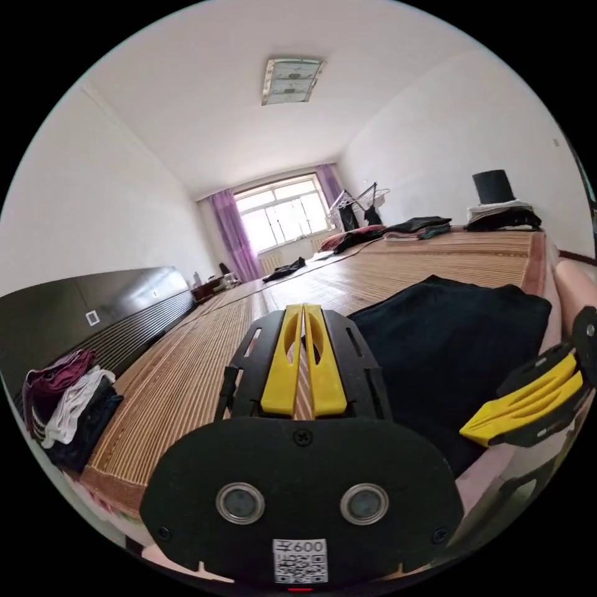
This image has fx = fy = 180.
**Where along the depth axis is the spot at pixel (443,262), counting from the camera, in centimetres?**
I'd estimate 48.5 cm.

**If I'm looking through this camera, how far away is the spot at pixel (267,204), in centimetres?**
Maybe 433.9 cm.

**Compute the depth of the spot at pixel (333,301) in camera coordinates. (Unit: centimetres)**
That's 55.4 cm.

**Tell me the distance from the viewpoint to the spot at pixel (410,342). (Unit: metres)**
0.249 m, roughly.

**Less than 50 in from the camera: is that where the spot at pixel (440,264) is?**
yes

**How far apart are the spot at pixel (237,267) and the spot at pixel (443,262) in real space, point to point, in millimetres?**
The distance is about 4421 mm.

